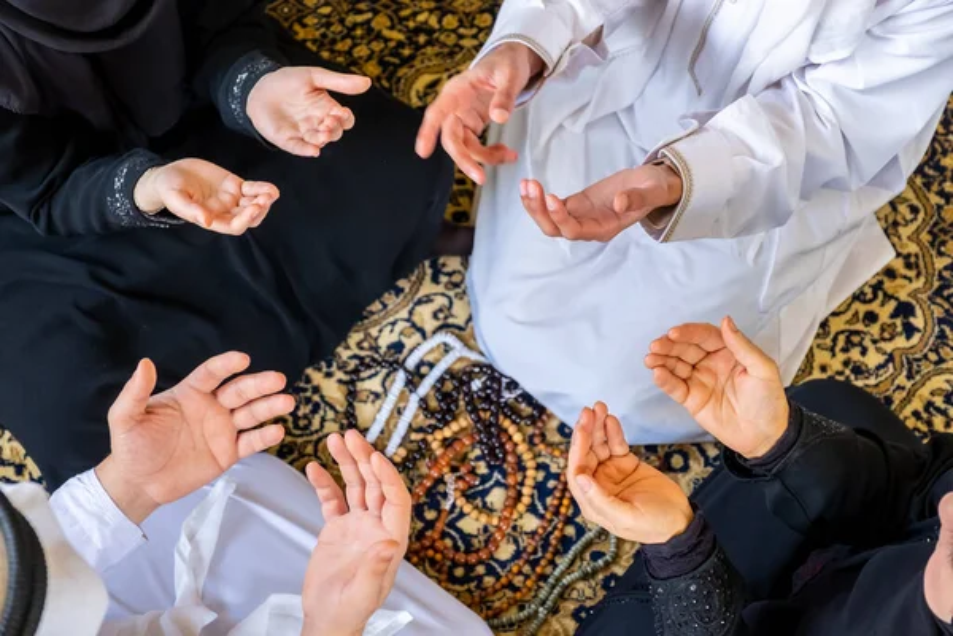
[request] What is the distance between the white robe sleeve at (94, 522) and the white cuff at (698, 185), measured point to point? Report lengths in meters. Round it.
[reply] 0.8 meters
[request] Calculate the distance from the sequined trim at (245, 85) to the point at (696, 75). Report lengths in meters. Round it.
[reply] 0.6 meters
[request] The white cuff at (698, 185) — depth? Report lengths in meters. Round it.
[reply] 1.5 meters
[request] Give me the difference in range between the point at (415, 91) and the point at (294, 256), the first being farther. Report lengths in meters. Round it.
[reply] 0.4 meters
[request] Camera distance of the white robe sleeve at (94, 522)? Report lengths in meters. Round it.
[reply] 1.4 meters
[request] The sequined trim at (245, 85) is how far from the camera? Report lengths in meters. Round it.
[reply] 1.7 meters
[request] Need depth of the point at (696, 75) from the camera. Report lengths in meters. Round it.
[reply] 1.6 meters
[request] i need the depth for the point at (80, 134)
Report lengths in meters. Round it.
[reply] 1.7 meters
